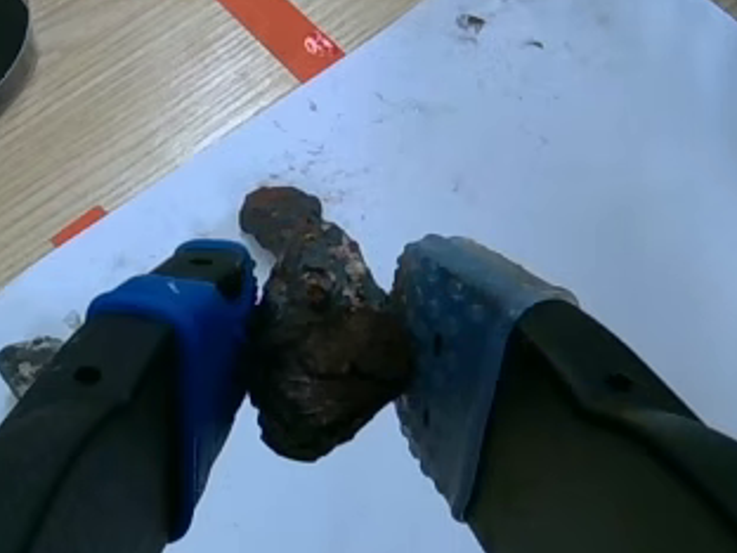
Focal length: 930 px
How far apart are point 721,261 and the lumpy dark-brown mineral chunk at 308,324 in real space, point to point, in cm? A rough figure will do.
20 centimetres
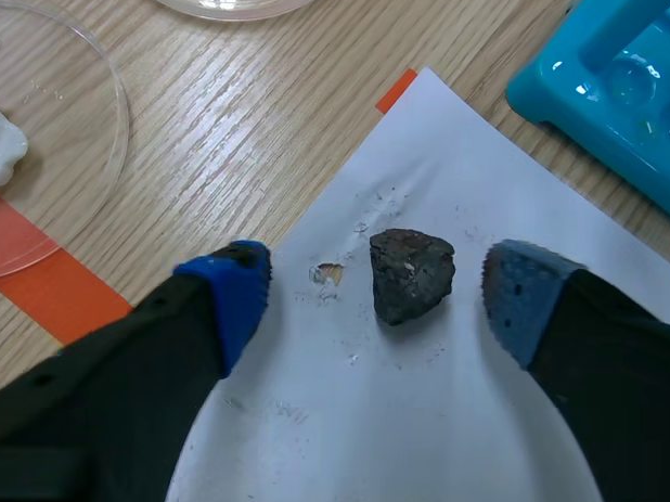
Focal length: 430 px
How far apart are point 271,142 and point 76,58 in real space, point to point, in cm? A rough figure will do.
7 centimetres
